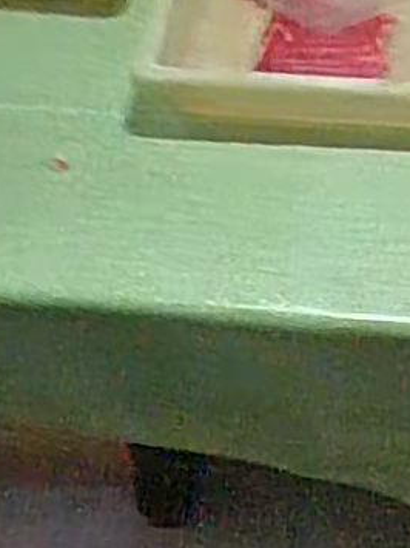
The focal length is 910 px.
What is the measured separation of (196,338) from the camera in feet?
2.972

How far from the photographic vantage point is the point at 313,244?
0.915 m

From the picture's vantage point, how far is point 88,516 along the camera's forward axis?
4.087ft

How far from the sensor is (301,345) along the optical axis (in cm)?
88.4

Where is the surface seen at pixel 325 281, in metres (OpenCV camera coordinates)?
(0.119, 0.008, 0.888)

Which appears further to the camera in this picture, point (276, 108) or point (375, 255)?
point (276, 108)

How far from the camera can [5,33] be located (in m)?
1.234

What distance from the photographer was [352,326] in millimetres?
852

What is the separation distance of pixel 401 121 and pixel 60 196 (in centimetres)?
37.6

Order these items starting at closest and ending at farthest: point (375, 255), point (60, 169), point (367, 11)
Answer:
point (375, 255)
point (60, 169)
point (367, 11)

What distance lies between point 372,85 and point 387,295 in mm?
239

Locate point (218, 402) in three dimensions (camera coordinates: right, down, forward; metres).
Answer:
(0.014, 0.136, 0.963)

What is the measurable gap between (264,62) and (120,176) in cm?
26.6

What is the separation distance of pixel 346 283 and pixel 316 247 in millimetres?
52

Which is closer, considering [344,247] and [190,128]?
[344,247]

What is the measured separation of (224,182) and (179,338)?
0.175 m

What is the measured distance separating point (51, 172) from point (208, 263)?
219mm

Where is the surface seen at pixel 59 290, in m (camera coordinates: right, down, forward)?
(-0.136, 0.017, 0.877)

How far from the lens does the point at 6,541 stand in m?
1.243

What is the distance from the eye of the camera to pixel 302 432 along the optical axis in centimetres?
97.2

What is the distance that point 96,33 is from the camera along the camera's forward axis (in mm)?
1190

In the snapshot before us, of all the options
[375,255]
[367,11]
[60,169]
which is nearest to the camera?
[375,255]
